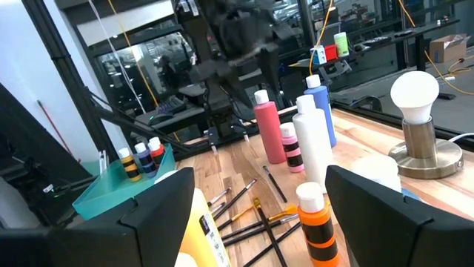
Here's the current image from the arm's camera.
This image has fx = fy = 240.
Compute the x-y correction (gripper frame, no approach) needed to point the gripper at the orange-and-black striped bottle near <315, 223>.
Right 6.5 cm; down 12.0 cm
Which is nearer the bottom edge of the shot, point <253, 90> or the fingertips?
The fingertips
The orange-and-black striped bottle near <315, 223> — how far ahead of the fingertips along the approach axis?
10.5 cm
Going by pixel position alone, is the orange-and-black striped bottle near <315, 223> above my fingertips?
No
